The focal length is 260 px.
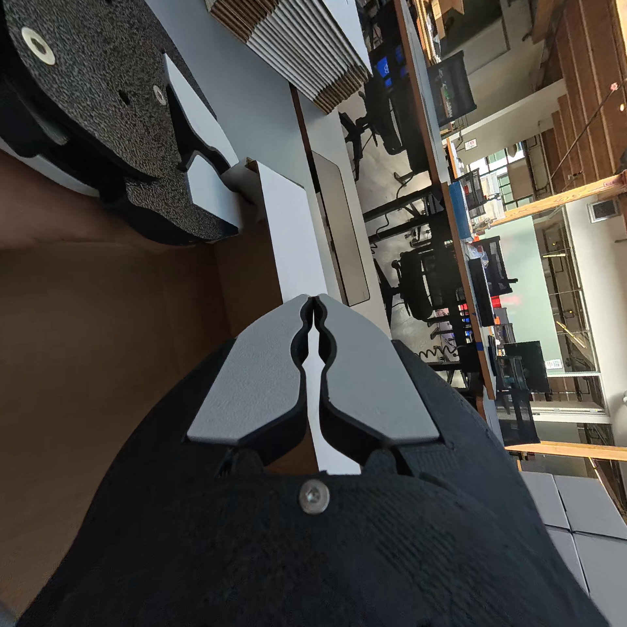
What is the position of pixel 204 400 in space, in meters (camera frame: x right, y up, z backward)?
(-0.030, -0.024, -0.073)

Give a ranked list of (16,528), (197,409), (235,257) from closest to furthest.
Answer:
1. (197,409)
2. (16,528)
3. (235,257)

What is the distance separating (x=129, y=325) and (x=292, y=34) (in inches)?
15.71

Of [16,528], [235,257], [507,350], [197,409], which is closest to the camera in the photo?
[197,409]

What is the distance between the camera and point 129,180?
0.077 meters

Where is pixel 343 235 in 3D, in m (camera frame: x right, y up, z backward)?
(0.051, 0.135, -0.456)

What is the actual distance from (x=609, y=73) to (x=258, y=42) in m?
7.600

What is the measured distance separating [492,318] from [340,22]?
161.0 cm

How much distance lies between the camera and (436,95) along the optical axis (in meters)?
2.066

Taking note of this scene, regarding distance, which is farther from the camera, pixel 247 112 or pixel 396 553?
pixel 247 112

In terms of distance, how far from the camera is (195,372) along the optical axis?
3.24 inches

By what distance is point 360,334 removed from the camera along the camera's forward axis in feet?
0.323

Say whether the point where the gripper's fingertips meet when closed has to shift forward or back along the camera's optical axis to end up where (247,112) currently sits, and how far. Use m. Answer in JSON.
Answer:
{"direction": "forward", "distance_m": 0.159}

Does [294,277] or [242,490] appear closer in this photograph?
[242,490]

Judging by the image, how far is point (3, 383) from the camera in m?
0.123

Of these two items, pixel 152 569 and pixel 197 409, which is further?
pixel 197 409

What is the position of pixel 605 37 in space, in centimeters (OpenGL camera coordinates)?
(494.4, 467.9, -445.7)

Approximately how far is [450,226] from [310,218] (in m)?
1.492

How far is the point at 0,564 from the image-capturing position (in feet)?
0.374

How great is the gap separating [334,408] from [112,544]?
0.165 ft

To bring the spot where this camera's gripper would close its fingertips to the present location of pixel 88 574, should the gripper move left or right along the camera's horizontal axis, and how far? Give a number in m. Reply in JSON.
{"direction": "left", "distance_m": 0.035}

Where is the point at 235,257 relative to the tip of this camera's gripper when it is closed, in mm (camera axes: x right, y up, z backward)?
(-63, 37, -65)

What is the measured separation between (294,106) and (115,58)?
0.399 m

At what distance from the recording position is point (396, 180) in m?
3.854

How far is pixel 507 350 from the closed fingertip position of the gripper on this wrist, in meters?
4.594

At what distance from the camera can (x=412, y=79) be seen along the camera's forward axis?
1.404 meters

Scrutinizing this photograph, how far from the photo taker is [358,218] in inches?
20.78
